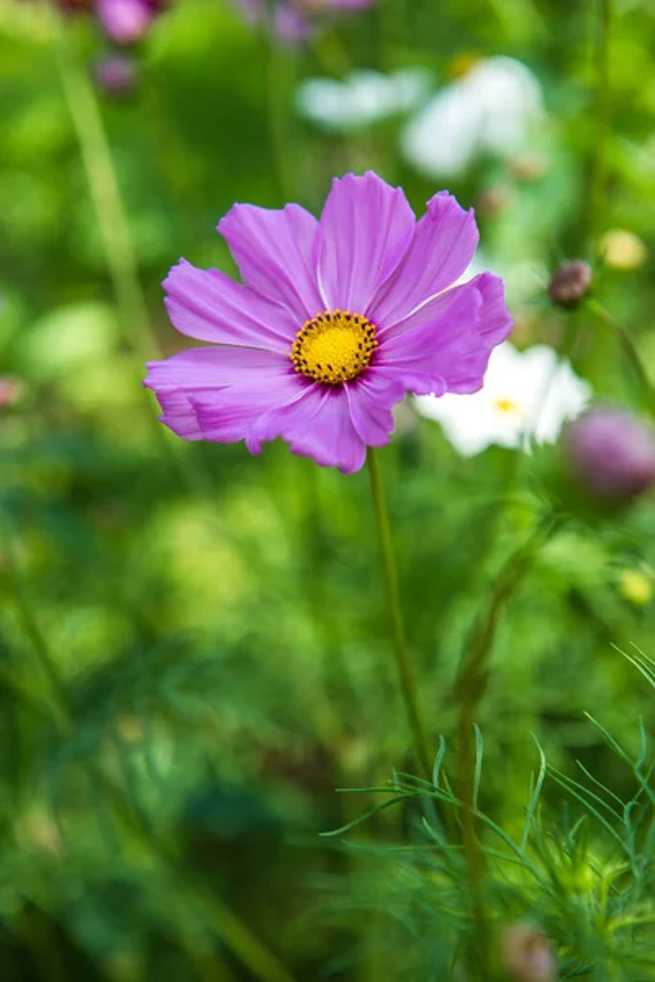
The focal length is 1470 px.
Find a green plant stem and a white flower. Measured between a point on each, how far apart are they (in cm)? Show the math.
Green plant stem: pixel (465, 727), depth: about 29.0 cm
White flower: pixel (511, 401), depth: about 48.4 cm
Difference in the image plane: about 8.3 cm
Depth difference = 48.4 - 29.0 = 19.4 cm
Straight-line distance = sqrt(difference in the image plane^2 + depth difference^2) = sqrt(8.3^2 + 19.4^2) = 21.1 cm
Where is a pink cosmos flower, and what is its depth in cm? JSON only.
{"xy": [328, 323], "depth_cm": 32.2}
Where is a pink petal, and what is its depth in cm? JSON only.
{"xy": [218, 390], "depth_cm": 30.7}
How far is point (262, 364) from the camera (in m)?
0.33
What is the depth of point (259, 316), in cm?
32.8
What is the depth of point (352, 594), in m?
0.56
